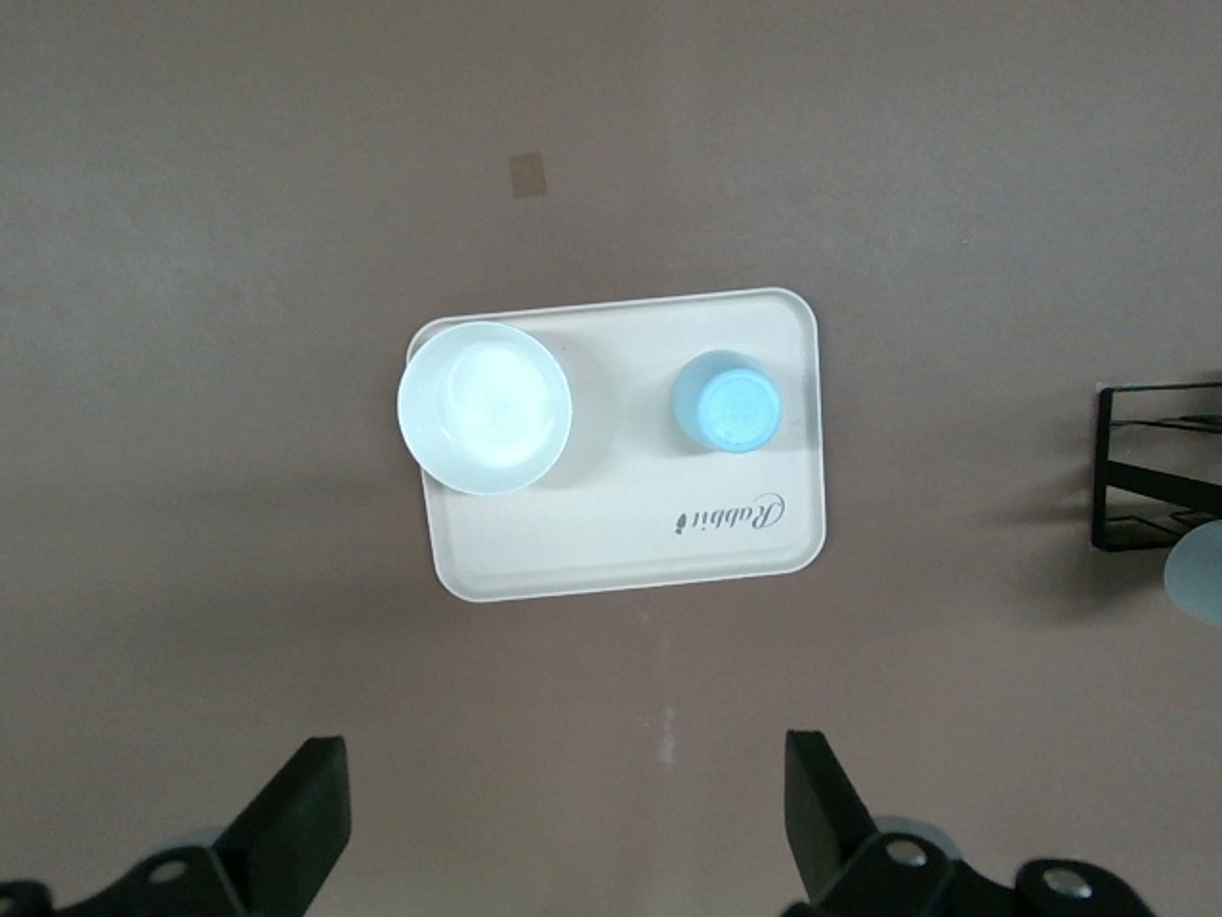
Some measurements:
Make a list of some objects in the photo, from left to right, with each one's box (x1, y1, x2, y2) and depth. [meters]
white bowl: [397, 321, 571, 495], 0.547 m
white rectangular tray: [409, 288, 825, 602], 0.579 m
blue cup: [672, 350, 781, 453], 0.468 m
black metal rack: [1090, 382, 1222, 552], 0.488 m

